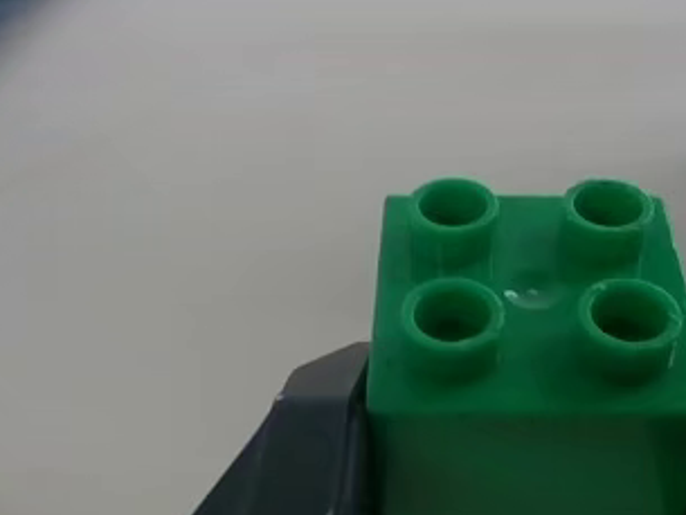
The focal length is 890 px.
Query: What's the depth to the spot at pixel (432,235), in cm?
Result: around 8.9 cm
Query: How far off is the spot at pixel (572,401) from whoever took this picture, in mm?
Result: around 76 mm
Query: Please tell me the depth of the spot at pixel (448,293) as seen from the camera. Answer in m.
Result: around 0.082 m
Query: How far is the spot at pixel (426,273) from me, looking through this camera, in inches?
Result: around 3.5 in
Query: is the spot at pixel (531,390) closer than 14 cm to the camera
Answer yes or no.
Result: yes
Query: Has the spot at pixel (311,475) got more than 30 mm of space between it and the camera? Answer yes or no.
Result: yes
